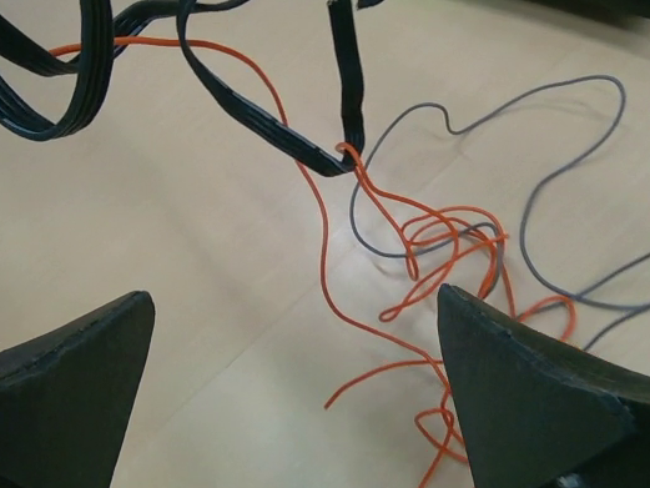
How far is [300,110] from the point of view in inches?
12.44

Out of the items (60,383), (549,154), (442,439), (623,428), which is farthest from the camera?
(549,154)

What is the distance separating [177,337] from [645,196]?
9.81 inches

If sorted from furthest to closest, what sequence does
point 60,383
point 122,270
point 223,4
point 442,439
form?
point 223,4 → point 122,270 → point 442,439 → point 60,383

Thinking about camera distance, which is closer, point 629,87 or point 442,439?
point 442,439

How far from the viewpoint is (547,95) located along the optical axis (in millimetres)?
266

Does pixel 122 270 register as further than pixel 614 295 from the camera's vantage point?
Yes

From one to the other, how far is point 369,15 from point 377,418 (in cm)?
25.4

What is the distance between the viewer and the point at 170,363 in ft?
0.898

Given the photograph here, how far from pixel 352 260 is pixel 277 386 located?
0.076m

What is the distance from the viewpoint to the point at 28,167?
0.381 meters

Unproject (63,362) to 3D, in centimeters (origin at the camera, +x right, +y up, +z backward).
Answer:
(-5.1, -2.3, -9.4)

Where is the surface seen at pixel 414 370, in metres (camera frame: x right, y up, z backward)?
(0.042, -0.059, -0.233)

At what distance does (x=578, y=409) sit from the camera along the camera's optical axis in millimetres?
73

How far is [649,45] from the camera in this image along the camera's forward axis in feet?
0.849

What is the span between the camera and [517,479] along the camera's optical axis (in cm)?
9.5

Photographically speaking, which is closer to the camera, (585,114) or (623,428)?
(623,428)

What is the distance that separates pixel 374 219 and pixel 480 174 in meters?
0.060

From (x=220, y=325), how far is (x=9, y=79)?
35.1cm

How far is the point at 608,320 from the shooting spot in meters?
0.216

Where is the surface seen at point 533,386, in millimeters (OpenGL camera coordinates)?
(36, -25, -87)

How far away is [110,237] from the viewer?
32.4cm

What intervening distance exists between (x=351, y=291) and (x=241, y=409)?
0.082 m
